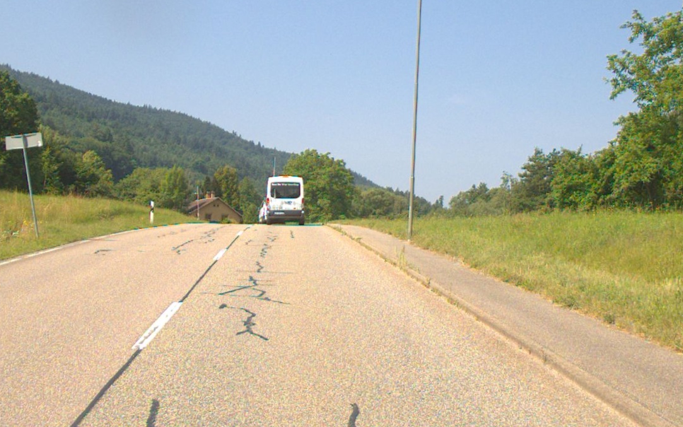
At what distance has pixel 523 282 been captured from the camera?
643 inches

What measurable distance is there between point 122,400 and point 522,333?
4765 millimetres

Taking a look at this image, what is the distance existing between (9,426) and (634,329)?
7.14 m

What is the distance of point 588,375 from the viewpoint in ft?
27.4

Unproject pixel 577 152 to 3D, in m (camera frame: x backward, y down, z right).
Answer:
(-56.24, -3.21, 12.99)

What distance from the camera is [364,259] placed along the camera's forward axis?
2271 cm

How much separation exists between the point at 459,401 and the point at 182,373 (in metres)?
2.31

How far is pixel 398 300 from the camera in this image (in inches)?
560

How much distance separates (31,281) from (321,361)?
27.1ft

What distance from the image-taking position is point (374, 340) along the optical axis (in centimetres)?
1041

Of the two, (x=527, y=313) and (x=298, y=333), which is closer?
(x=298, y=333)

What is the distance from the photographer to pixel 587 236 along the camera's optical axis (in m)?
18.7

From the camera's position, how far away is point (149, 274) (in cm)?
1767

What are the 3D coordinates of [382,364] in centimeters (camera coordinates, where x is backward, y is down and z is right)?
(-908, 127, 36)

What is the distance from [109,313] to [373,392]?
530 cm

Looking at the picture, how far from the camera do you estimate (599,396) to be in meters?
7.86

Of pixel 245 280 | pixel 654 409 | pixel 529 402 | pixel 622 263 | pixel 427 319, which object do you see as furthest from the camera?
pixel 245 280

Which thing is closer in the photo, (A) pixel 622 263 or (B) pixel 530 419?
(B) pixel 530 419

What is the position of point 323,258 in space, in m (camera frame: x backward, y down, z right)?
(-22.61, 0.96, -0.40)

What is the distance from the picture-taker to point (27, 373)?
26.8 feet

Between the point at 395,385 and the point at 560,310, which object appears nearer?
the point at 395,385

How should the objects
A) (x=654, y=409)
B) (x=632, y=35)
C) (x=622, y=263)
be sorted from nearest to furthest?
(x=654, y=409)
(x=622, y=263)
(x=632, y=35)

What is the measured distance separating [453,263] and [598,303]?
8300 mm
